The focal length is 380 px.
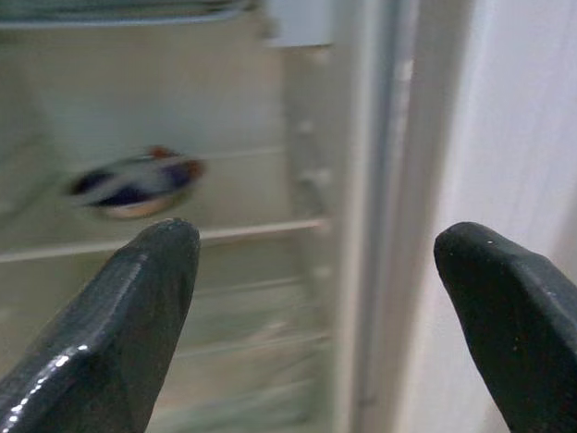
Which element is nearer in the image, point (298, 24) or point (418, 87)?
point (418, 87)

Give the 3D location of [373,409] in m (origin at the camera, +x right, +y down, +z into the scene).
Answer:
(0.075, 0.171, 0.331)

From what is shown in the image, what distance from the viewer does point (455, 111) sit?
0.17m

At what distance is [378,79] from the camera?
7.91 inches

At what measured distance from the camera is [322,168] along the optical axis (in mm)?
313

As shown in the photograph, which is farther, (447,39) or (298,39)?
(298,39)

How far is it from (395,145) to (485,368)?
14.1 centimetres

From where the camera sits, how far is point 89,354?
0.182 feet

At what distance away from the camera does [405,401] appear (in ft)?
0.88

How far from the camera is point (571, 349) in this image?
0.06 metres

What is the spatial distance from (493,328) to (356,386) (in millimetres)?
269

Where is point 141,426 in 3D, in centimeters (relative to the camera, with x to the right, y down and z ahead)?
(-2.9, 4.1, 7.3)

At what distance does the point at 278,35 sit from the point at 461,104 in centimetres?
16.8

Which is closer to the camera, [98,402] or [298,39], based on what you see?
[98,402]

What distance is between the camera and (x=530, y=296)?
6.5 cm

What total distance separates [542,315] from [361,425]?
0.34 meters

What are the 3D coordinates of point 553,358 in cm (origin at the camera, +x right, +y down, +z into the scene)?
(4.3, 2.3, 6.0)

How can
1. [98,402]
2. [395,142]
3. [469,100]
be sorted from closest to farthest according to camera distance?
[98,402] < [469,100] < [395,142]

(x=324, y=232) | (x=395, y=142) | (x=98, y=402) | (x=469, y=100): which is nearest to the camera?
(x=98, y=402)

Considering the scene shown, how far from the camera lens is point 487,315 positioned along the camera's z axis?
3.09 inches

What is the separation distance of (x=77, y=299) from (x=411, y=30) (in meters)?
0.17

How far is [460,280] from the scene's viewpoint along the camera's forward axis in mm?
89

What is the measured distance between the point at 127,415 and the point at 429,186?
0.573ft
